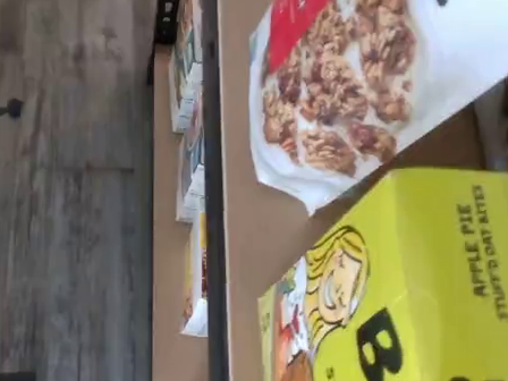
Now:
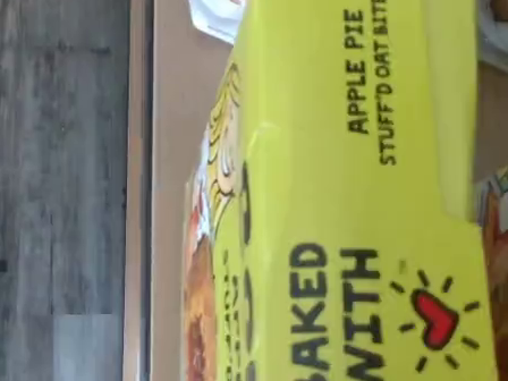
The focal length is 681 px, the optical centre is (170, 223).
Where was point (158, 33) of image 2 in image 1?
[227, 186]
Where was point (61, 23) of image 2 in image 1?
[89, 146]
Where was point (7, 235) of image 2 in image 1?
[36, 347]
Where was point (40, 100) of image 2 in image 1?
[68, 217]
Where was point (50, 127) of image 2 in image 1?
[78, 242]
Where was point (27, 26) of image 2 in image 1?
[57, 149]
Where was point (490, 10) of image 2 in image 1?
out of view
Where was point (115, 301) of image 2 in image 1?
out of view
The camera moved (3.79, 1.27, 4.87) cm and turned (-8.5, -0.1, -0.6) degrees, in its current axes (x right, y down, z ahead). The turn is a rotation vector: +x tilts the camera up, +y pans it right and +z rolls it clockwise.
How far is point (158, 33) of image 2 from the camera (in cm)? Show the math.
In image 1: (227, 186)
Lens distortion: small
Without the rotation = (227, 186) rotated by (8.5, 0.1, 0.6) degrees = (230, 84)
Disparity in x = 230 - 158 = 72 px
Pixels from centre = 230 - 170 = 60 px
Depth = (focal length × move right - pixels from centre × move ahead) / disparity = (681 × 3.79 - 60 × 4.87) / 72 = (2580.99 - 292.2) / 72 = 2288.79 / 72 = 31.8 cm
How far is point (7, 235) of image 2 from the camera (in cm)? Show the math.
In image 1: (36, 347)
Lens distortion: small
Without the rotation = (36, 347) rotated by (8.5, 0.1, 0.6) degrees = (39, 243)
Disparity in x = 39 - 7 = 32 px
Pixels from centre = 39 - 170 = -131 px
Depth = (focal length × move right - pixels from centre × move ahead) / disparity = (681 × 3.79 - (-131) × 4.87) / 32 = (2580.99 - (-637.97)) / 32 = 3218.96 / 32 = 100.6 cm
